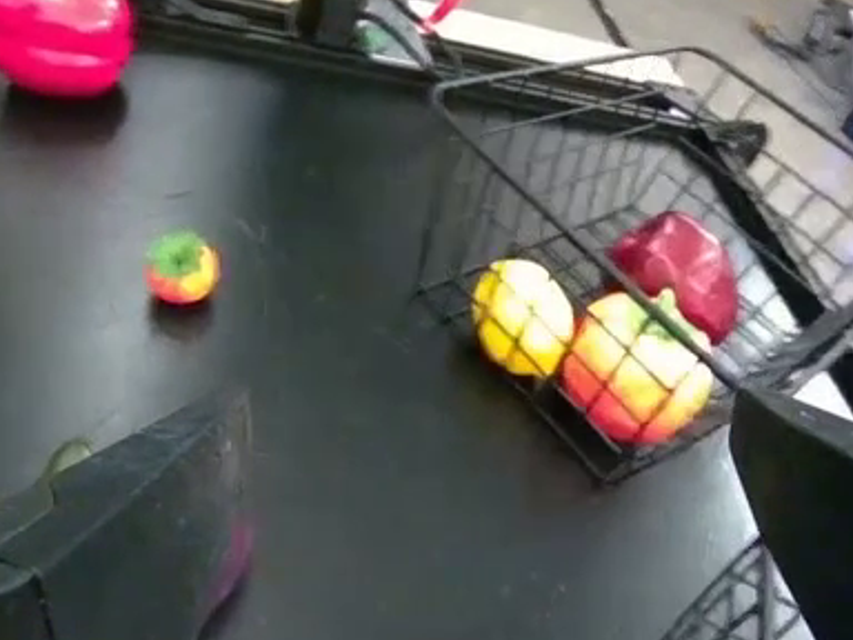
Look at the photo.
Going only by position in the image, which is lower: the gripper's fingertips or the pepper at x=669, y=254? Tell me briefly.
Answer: In the image, the gripper's fingertips appear lower than the pepper at x=669, y=254.
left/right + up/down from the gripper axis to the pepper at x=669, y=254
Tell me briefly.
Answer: You'd move 12.4 centimeters right and 6.6 centimeters down.
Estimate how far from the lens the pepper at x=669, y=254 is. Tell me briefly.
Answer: 42.9 centimeters, roughly.
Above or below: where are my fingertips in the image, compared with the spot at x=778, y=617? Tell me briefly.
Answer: In the image, the fingertips are above the spot at x=778, y=617.
